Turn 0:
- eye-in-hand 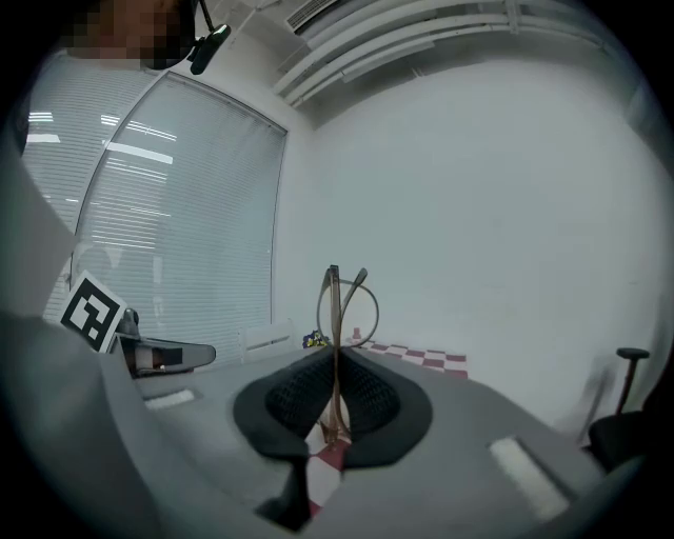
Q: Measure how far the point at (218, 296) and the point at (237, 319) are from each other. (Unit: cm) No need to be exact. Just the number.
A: 17
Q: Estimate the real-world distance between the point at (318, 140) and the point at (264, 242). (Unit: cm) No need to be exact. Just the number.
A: 111
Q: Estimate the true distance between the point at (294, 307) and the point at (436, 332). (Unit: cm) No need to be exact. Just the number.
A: 87
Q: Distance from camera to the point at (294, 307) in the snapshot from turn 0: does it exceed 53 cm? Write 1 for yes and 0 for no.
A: 1
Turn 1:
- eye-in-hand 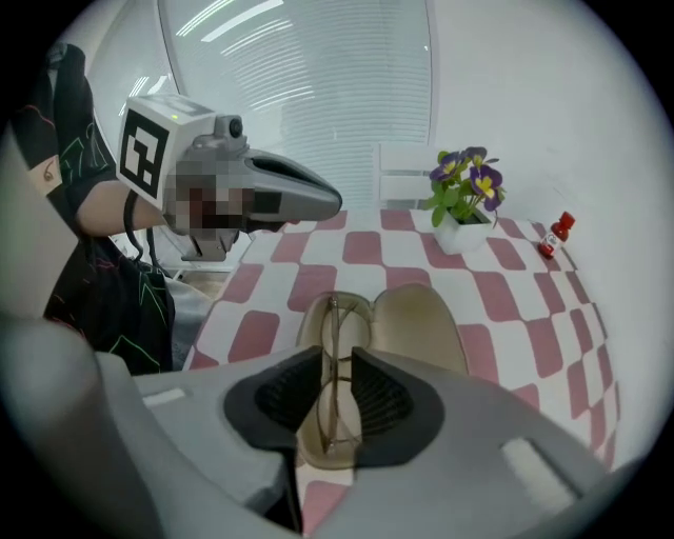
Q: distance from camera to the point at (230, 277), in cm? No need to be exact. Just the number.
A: 27
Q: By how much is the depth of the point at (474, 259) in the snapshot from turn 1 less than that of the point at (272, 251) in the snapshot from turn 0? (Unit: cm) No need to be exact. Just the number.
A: 76
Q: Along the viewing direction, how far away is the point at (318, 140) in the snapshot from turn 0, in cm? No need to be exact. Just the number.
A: 123
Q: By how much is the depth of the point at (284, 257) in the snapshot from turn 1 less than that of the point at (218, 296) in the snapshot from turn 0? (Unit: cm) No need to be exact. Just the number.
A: 43
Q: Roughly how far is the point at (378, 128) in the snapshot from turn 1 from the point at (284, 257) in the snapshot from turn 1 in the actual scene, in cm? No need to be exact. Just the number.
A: 62
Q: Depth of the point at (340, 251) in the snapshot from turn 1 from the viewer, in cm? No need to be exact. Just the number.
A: 27
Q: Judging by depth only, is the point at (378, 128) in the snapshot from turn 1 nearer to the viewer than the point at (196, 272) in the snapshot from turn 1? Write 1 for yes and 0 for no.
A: 1
